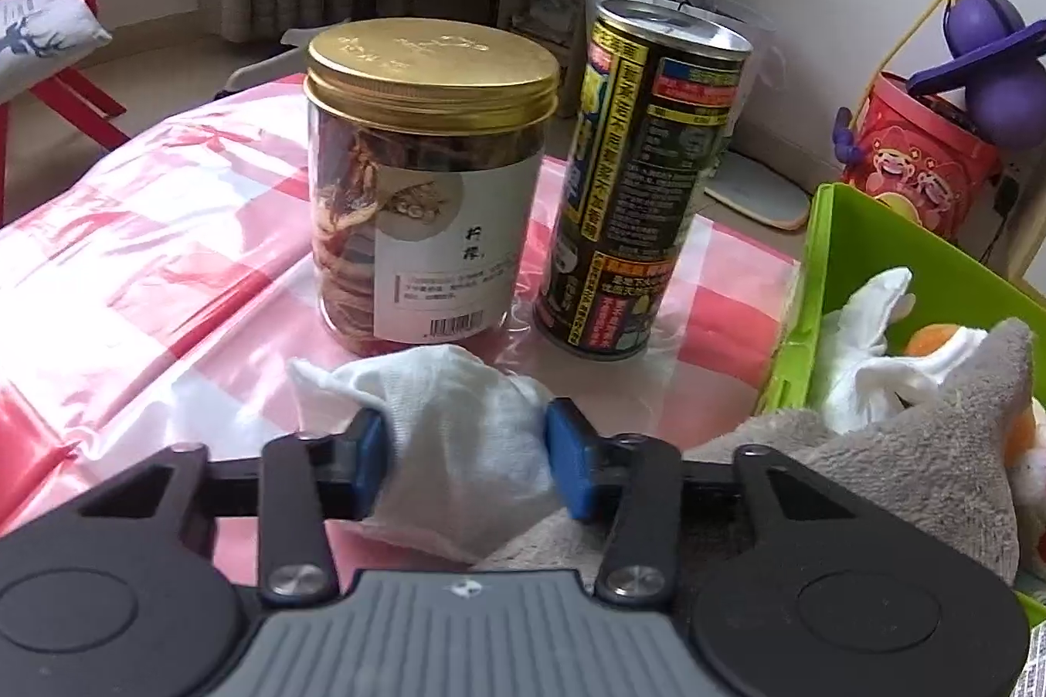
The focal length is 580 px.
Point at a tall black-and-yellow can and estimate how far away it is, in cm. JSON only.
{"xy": [660, 83], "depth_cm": 15.5}
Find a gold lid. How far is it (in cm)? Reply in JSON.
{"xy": [412, 76], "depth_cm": 14.7}
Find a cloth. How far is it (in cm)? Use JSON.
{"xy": [467, 484], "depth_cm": 11.6}
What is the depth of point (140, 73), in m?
1.169
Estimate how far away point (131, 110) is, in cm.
102.7
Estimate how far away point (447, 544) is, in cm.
12.0
